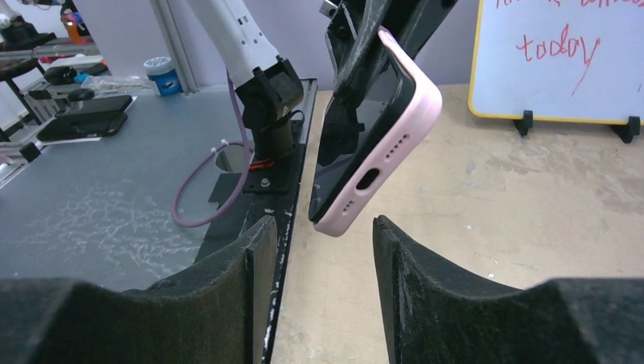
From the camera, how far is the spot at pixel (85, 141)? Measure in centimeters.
Close to 63.7 cm.
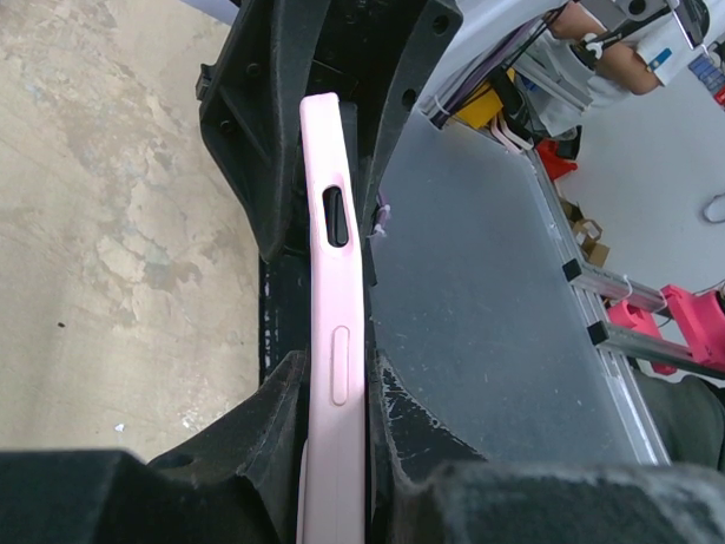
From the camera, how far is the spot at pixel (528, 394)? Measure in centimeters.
Close to 57.5 cm.
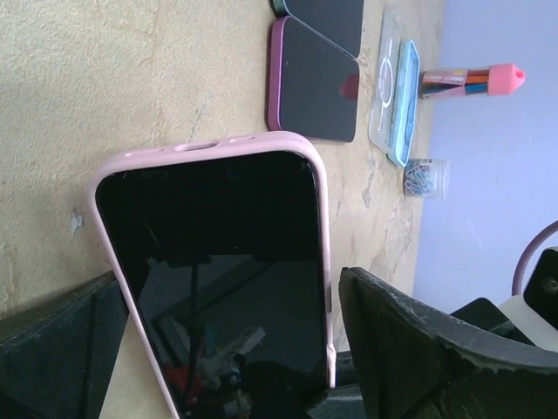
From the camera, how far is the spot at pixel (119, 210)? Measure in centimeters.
Close to 11.2 cm.
